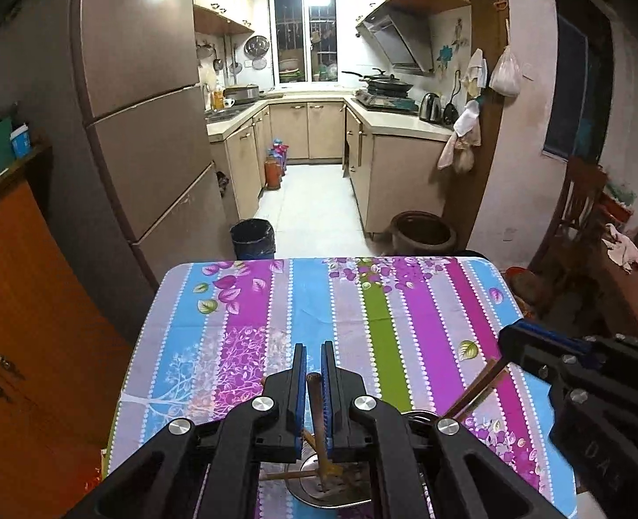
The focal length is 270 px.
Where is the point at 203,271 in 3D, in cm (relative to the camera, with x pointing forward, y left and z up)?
(55.6, 25.3, -2.4)

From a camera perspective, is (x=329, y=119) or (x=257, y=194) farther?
(x=329, y=119)

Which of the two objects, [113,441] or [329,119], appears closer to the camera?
[113,441]

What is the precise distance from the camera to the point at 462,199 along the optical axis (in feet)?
4.62

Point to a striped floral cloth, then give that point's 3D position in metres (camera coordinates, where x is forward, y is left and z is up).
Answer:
[383, 323], at (0.454, -0.113, -0.110)

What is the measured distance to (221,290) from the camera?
0.51 metres

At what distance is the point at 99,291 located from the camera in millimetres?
720

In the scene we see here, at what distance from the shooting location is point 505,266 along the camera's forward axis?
1.57 meters

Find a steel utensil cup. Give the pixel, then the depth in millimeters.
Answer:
(313, 500), 234 millimeters

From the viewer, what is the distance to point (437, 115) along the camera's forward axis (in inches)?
58.03

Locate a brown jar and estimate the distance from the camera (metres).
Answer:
[423, 231], 1.583 metres

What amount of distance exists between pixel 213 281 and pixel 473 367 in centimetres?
52.4

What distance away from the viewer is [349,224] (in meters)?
2.02

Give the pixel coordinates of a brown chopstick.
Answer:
(314, 402)

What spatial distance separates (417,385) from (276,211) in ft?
6.49

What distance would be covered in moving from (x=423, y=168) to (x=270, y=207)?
1292 millimetres

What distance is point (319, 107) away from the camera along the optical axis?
250.7cm

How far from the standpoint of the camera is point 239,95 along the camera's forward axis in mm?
2247

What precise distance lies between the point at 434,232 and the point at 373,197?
16.96 inches

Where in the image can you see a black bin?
(252, 238)

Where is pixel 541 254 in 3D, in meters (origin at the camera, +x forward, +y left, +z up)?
(1.418, -1.547, 0.071)

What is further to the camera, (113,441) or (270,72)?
(270,72)
